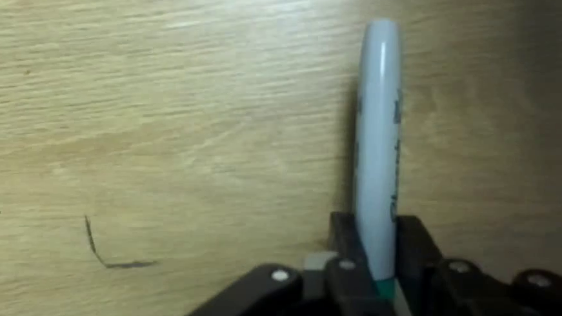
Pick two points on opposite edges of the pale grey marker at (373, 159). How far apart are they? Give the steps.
Actual span ≈ 1.5 cm
Edge pixels: (355, 159), (399, 160)
Span in pixels = √((399 − 355)² + (160 − 159)²) = 44 px
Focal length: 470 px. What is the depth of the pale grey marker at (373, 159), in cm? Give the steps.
Depth = focal length × actual span ÷ span in pixels = 470 × 1.5 ÷ 44 = 16.0 cm
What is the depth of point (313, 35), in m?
0.206
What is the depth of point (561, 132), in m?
0.214
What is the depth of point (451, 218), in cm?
22.5
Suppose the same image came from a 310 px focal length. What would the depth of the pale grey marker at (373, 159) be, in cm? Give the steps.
Depth = focal length × actual span ÷ span in pixels = 310 × 1.5 ÷ 44 = 10.6 cm
